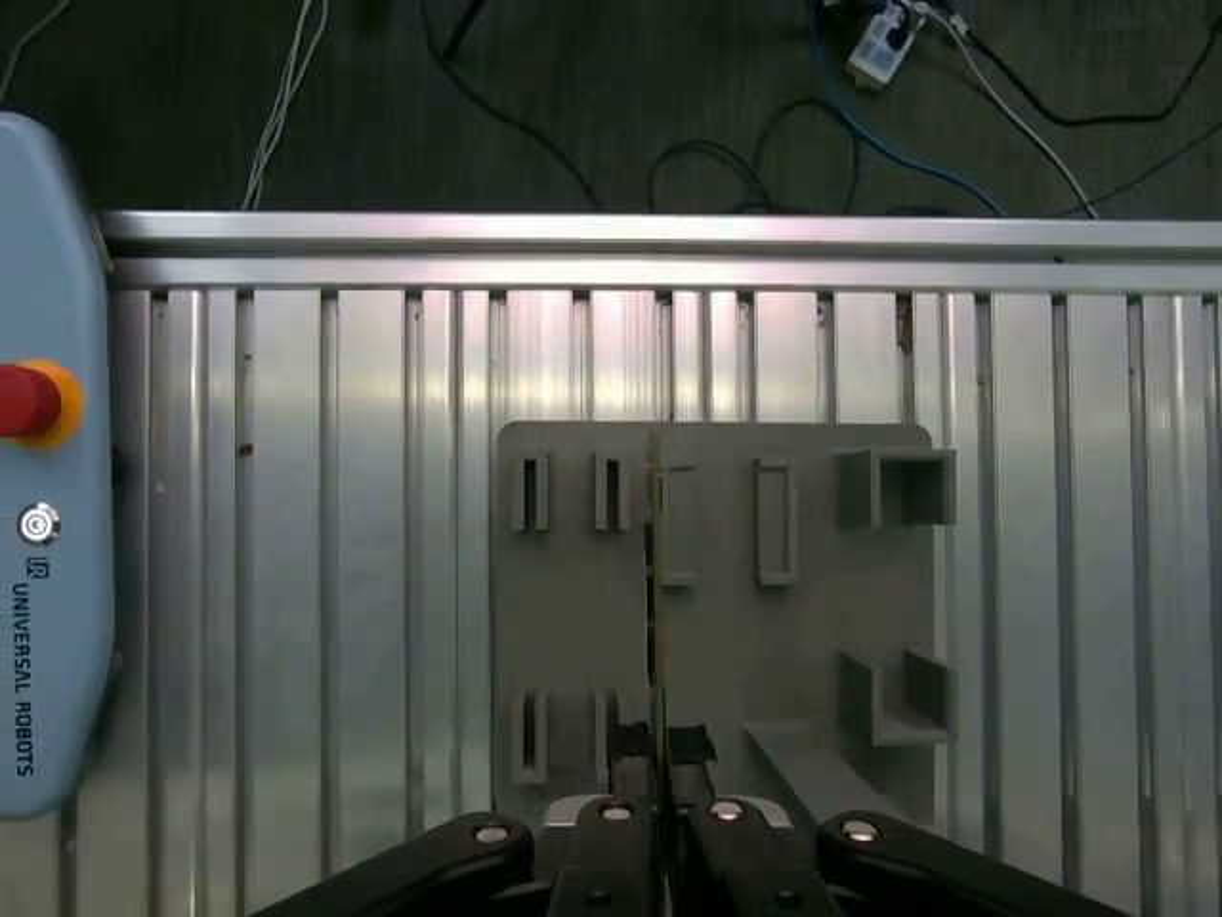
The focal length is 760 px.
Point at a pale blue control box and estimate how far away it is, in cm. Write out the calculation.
Position in the image: (50, 575)
Edges: (57, 144), (57, 809)
Size in pixels = 809 - 144 = 665 px
Physical size ≈ 27.9 cm
Distance from the camera = focal length × physical size / size in pixels = 760 × 27.9 / 665 = 31.9 cm
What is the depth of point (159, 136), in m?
1.185
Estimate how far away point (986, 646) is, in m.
0.369
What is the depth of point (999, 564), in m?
0.369
